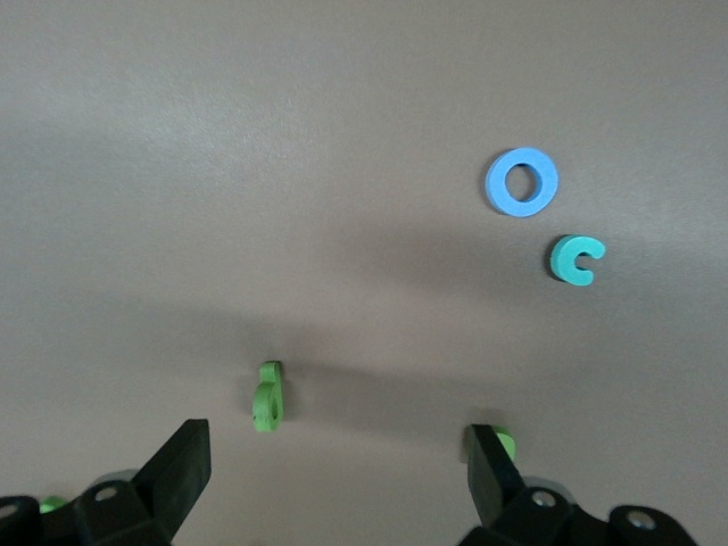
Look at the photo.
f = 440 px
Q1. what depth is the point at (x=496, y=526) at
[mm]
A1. About 91 mm

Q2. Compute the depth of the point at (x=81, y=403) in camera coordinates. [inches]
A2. About 9.6 in

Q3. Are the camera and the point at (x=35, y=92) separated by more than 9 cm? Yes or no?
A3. Yes

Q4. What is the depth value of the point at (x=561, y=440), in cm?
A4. About 25.1 cm

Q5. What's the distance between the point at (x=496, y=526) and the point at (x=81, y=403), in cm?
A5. About 24.2 cm

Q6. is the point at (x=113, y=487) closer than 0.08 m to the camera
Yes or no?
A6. No

